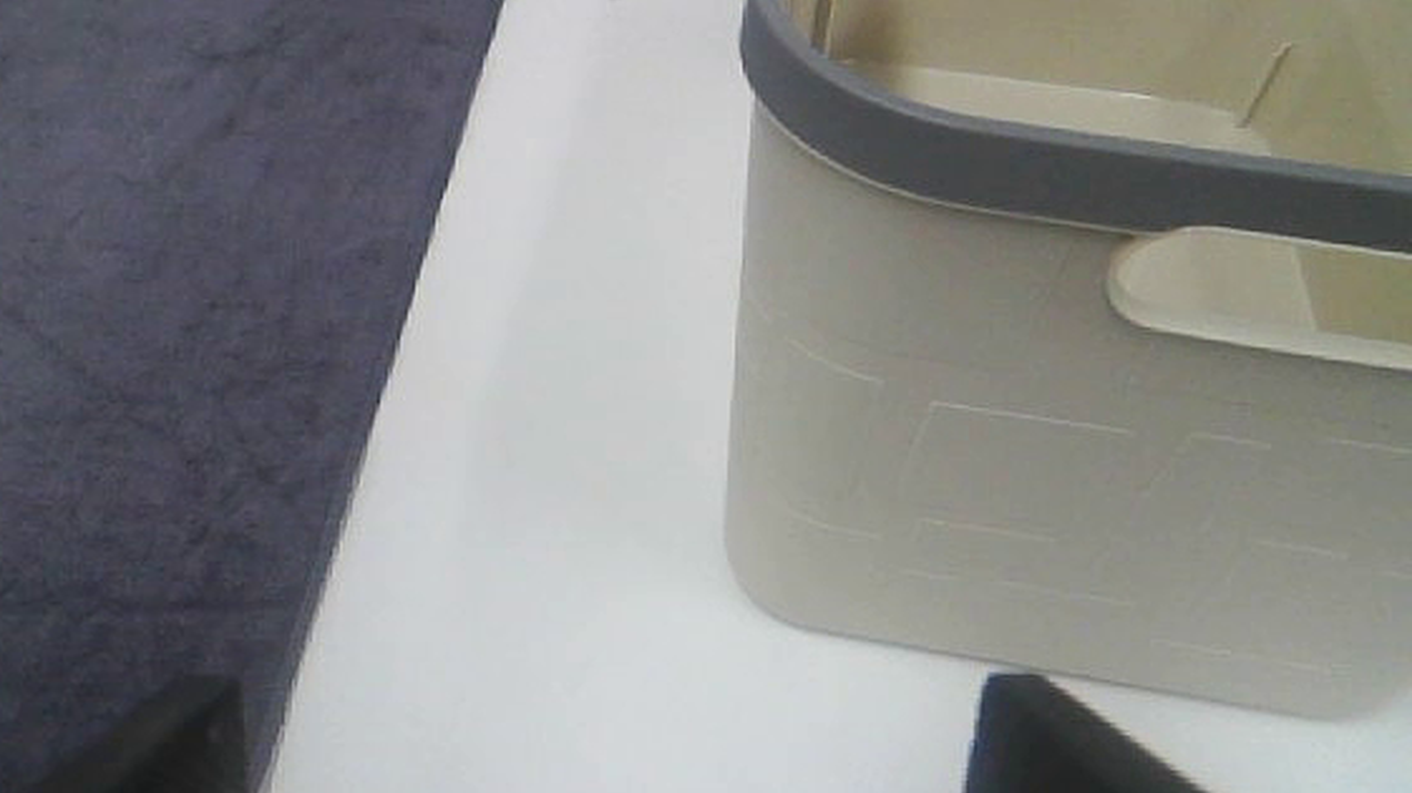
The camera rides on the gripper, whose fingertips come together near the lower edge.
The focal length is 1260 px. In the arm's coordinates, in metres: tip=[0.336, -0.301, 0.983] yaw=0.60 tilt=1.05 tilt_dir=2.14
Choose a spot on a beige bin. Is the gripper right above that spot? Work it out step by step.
Beige bin: at (1073, 348)
Spot straight below the gripper: below the picture
Offset right in the picture ≈ 0.108 m
Offset up in the picture ≈ 0.132 m
Picture right, in the arm's axes = (cos(yaw), sin(yaw)) = (cos(0.60), sin(0.60)) = (0.825, 0.565)
Picture up, in the arm's axes = (-sin(yaw), cos(yaw)) = (-0.565, 0.825)
Move = offset right * picture right + offset up * picture up = 0.108 * (0.825, 0.565) + 0.132 * (-0.565, 0.825) = (0.015, 0.170) m
New position = tip + move = (0.336, -0.301) + (0.015, 0.170) = (0.351, -0.131) m
Distance to move = sqrt(0.015^2 + 0.170^2) = 0.171 m
Lined up (within 0.02 m)? 0.171 >= 0.02, so no
